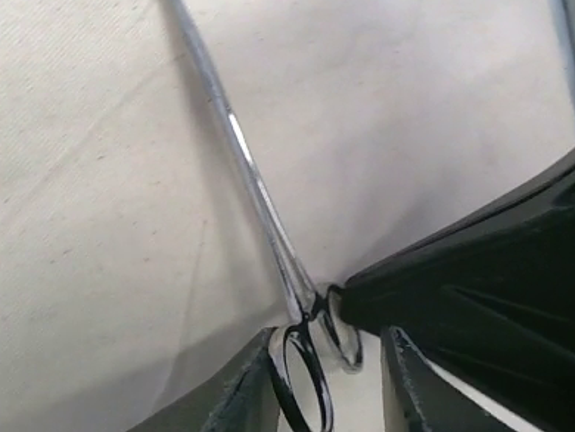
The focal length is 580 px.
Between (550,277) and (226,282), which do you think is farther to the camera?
(226,282)

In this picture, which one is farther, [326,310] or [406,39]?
[406,39]

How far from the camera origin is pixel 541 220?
0.126 m

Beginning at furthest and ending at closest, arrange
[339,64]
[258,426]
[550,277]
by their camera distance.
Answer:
[339,64] → [550,277] → [258,426]

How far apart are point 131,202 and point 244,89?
43 millimetres

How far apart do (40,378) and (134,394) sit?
0.070 ft

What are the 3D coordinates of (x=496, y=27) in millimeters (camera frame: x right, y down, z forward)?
(82, -75, 221)

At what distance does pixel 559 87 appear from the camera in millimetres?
247

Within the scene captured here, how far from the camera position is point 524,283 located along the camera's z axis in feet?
0.450

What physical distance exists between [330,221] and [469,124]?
7.6 centimetres

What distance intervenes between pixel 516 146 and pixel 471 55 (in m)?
0.044

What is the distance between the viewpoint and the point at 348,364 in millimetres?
175

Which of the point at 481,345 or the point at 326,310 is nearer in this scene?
the point at 481,345

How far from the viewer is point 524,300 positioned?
0.139 metres

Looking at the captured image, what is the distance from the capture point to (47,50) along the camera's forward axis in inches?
5.19

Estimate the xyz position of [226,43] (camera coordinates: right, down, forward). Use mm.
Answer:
(-16, -45, 155)

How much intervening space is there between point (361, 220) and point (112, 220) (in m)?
0.076

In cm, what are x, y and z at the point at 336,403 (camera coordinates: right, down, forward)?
(1.5, 5.7, 17.4)

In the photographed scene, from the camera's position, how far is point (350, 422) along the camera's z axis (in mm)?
177

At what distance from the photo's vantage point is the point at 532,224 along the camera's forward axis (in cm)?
12.8

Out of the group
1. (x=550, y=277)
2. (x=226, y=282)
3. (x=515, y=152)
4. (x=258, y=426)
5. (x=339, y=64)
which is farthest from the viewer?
(x=515, y=152)

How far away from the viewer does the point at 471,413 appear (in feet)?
0.276
